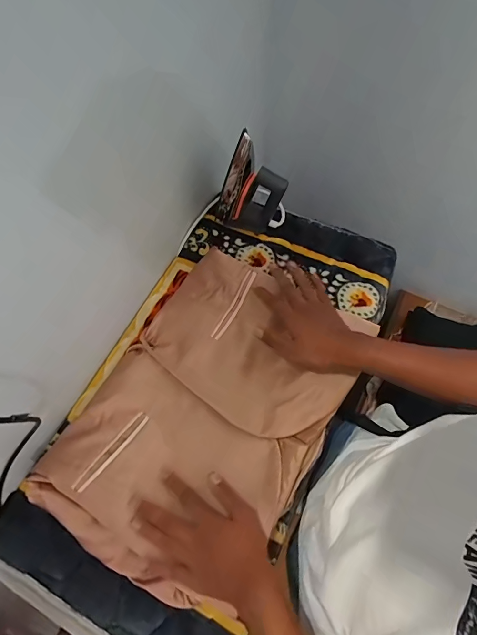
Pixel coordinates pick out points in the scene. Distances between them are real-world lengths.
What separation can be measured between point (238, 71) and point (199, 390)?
1.694 ft

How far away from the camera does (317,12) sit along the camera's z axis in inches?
14.86

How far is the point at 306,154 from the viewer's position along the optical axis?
0.62 meters

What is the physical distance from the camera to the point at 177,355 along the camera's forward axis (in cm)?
59.7

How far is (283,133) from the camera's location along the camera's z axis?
0.61 meters

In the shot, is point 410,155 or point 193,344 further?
point 193,344

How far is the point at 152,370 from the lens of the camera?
0.59 metres

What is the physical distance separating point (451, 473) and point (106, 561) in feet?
1.53

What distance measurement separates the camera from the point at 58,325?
1.652ft

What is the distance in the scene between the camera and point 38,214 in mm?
484

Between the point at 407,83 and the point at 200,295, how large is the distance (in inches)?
16.42

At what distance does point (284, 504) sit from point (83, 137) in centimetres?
89.7

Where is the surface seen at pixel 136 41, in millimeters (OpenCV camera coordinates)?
(-190, -512, 647)

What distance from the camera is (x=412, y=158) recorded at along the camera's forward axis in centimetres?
50.6

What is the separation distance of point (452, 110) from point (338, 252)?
1.086ft

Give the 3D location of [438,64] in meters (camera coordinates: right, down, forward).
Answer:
(0.191, -0.241, 0.335)

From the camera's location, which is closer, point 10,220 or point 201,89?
point 10,220

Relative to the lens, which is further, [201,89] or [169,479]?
[201,89]

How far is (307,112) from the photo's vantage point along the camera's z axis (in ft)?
1.76

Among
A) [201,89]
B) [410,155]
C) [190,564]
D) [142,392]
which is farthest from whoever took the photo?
[201,89]

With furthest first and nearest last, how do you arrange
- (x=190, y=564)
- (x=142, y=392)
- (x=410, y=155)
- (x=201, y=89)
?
(x=201, y=89)
(x=142, y=392)
(x=410, y=155)
(x=190, y=564)

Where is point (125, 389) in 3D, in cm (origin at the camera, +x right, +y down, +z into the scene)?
(-18.6, 11.9, 58.1)

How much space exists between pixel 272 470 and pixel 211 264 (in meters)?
0.36
